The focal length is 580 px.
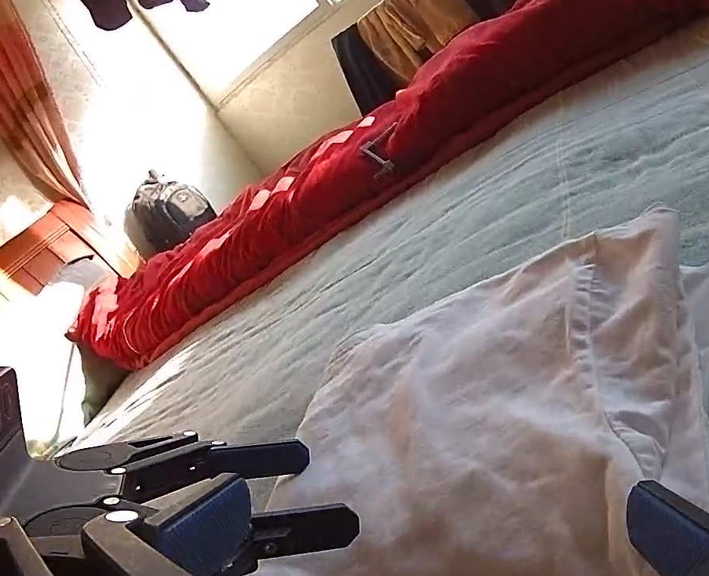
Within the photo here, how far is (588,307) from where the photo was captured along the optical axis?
24.7 cm

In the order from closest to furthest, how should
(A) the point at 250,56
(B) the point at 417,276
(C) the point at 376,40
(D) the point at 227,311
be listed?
(B) the point at 417,276
(D) the point at 227,311
(C) the point at 376,40
(A) the point at 250,56

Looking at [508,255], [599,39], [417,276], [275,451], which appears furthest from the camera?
[599,39]

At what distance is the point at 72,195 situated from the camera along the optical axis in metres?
1.897

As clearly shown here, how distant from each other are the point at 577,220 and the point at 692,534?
332mm

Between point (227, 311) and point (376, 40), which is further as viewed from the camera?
point (376, 40)

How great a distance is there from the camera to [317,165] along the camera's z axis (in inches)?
42.88

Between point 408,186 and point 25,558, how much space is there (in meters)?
0.846

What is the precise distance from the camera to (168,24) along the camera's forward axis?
2765 mm

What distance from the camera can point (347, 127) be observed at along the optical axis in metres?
1.257

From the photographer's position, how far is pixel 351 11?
8.025 feet

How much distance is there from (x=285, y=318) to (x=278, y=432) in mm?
321

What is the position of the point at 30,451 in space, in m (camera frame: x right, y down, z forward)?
(-0.807, 0.368, 1.231)

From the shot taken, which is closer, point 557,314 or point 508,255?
point 557,314

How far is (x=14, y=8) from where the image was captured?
166.7cm

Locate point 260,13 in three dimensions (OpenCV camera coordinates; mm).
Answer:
(-490, -1325, 2592)

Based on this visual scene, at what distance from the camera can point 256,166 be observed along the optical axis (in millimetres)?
3007

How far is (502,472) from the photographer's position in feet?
0.681

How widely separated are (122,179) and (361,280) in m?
1.903

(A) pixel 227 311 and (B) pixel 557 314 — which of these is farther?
(A) pixel 227 311

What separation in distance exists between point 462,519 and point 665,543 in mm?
114

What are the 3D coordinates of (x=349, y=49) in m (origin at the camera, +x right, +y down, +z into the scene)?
(-0.038, -0.846, 1.953)

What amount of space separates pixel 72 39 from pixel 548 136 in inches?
96.27
